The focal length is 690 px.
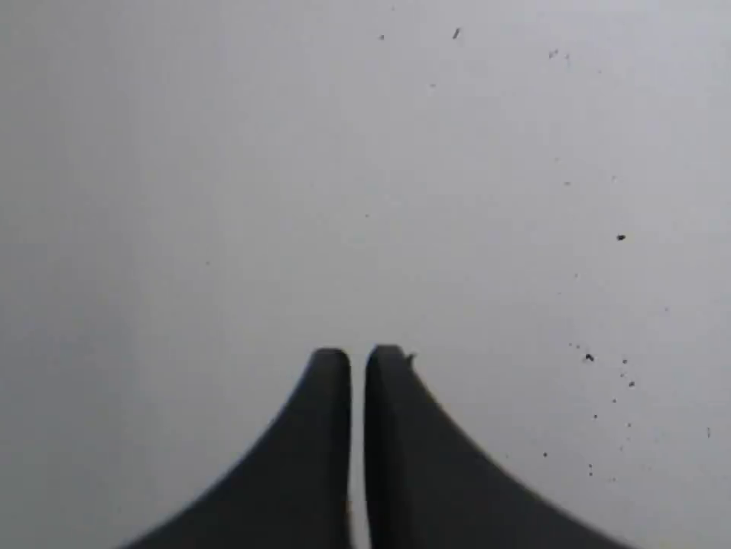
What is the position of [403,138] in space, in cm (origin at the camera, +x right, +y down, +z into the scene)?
(1.5, -5.4, 27.3)

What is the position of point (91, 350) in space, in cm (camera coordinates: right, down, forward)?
(-11.3, 3.1, 28.4)

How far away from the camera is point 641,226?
11.08 inches

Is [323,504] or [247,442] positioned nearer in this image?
[323,504]

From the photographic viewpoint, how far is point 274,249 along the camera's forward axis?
279 millimetres

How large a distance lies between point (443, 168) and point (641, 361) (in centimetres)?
11.4

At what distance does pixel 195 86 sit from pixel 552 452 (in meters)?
0.209

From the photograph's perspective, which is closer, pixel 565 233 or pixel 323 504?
pixel 323 504

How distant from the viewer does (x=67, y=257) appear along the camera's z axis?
27.8 cm

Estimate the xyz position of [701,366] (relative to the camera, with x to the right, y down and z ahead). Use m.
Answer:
(0.137, 0.037, 0.291)

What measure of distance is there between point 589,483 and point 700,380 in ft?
0.203

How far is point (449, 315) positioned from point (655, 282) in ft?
0.277

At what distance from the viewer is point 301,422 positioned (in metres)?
0.091

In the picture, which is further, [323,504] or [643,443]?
[643,443]

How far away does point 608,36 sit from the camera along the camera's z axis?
26.9cm

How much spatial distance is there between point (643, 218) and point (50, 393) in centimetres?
25.2

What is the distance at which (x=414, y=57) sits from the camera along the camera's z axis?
0.268 meters

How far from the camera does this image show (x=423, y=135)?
27.3 centimetres

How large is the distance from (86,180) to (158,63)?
55mm

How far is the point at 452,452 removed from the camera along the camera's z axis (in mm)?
83

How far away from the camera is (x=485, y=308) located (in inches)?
11.23
